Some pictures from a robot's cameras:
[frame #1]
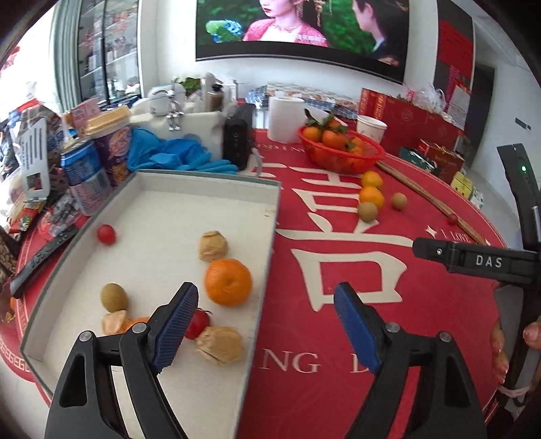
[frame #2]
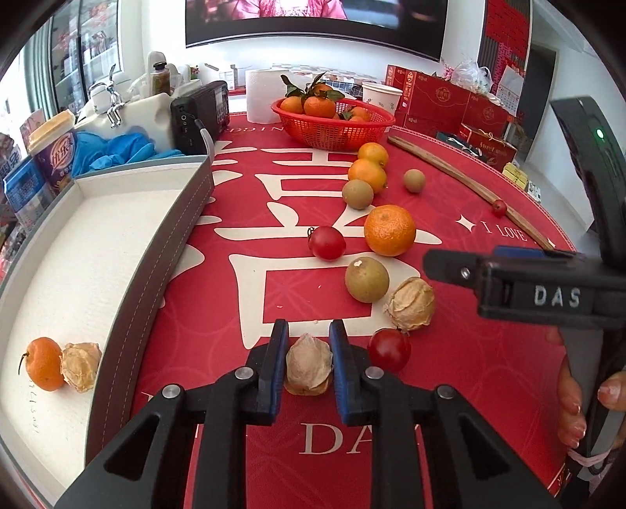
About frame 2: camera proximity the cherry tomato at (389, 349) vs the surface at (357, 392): The surface at (357, 392).
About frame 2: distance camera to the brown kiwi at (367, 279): 13 centimetres.
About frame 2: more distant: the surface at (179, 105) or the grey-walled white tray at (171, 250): The surface at (179, 105).
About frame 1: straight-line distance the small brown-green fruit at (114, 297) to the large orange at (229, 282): 10 centimetres.
